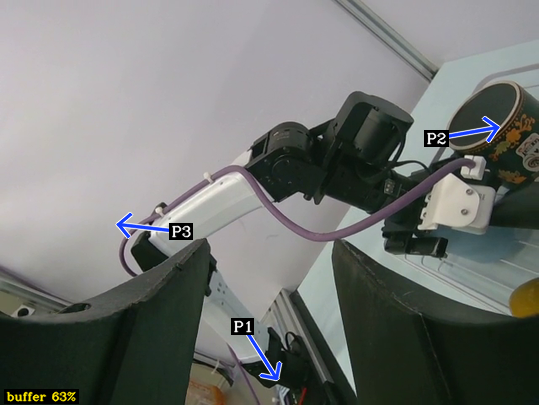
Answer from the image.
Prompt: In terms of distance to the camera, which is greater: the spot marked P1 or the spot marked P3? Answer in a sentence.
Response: Checking the spot marked P1 against the spot marked P3, the farther from the camera turns out to be the spot marked P3.

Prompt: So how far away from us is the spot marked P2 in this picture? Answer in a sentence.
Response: Seen from the camera, the spot marked P2 lies at a depth of 39.1 cm.

